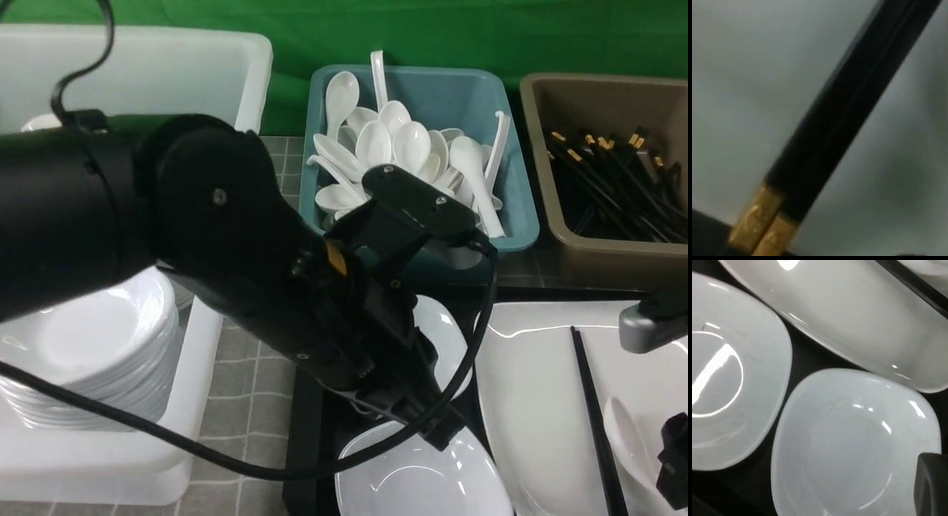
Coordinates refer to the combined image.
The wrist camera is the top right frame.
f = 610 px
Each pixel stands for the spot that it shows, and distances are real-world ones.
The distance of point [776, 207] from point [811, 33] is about 0.046 m.
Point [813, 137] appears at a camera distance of 0.152 m.
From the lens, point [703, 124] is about 0.168 m away.
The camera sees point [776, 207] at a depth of 0.158 m.
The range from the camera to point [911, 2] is 0.143 m.
